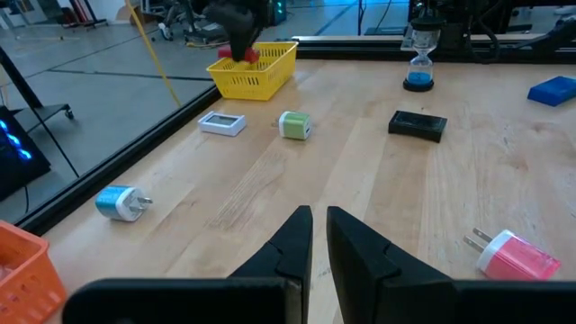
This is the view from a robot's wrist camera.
Operator: From the camera's view, if the gripper moved a little leftward, would the space between it and the hourglass at (418, 82) get larger or smaller?
Robot: larger
Operator: If your eyes travel down the frame, which of the pink plug adapter at (513, 260) or the hourglass at (418, 82) is the final one they meet?
Robot: the pink plug adapter
Operator: If the pink plug adapter at (513, 260) and the hourglass at (418, 82) swapped places, would the pink plug adapter at (513, 260) look smaller to the camera afterward?
Robot: yes
Operator: Which way should the pink plug adapter at (513, 260) slide to reach the farther side edge of the photo, left or right?
Robot: left
Operator: If an editor dragged the two together until they overlapped, respecting occlusion by depth, which of the pink plug adapter at (513, 260) or the hourglass at (418, 82) would get covered?
Robot: the hourglass
